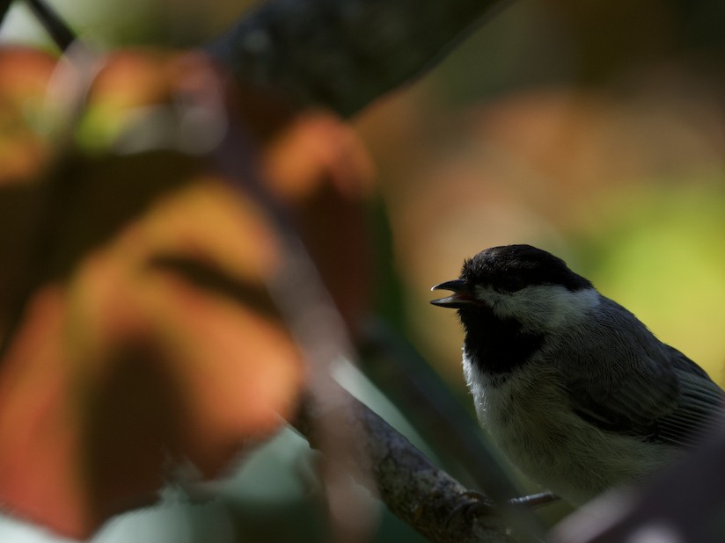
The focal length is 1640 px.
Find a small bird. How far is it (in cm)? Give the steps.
Pixel: (574, 375)
Opposite edges: (457, 278), (672, 459)
Size in the image = √((672 - 457)² + (459 - 278)²) = 281 px
Real size ≈ 5.7 cm
Depth = focal length × real size / size in the image = 1640 × 5.7 / 281 = 33.3 cm
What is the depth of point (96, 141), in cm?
19.2
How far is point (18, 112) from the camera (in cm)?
19.3
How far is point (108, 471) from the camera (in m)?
0.192
